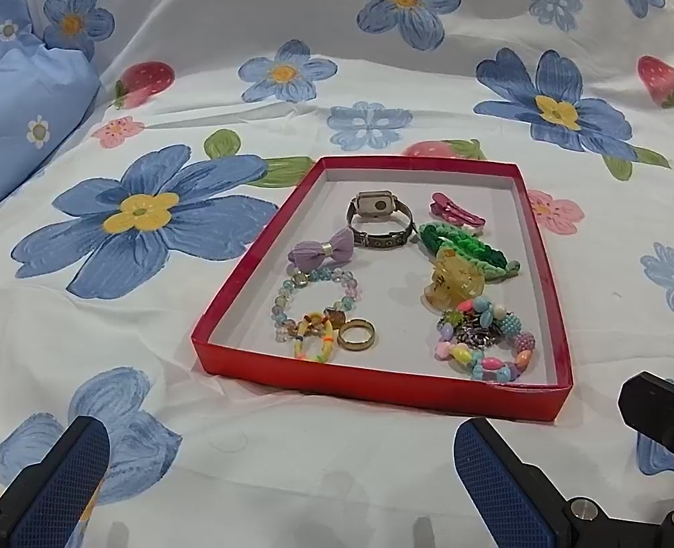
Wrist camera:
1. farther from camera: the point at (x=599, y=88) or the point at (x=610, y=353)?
The more distant is the point at (x=599, y=88).
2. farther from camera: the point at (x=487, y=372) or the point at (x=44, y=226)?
The more distant is the point at (x=44, y=226).
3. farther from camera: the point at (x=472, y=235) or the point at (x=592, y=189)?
The more distant is the point at (x=592, y=189).
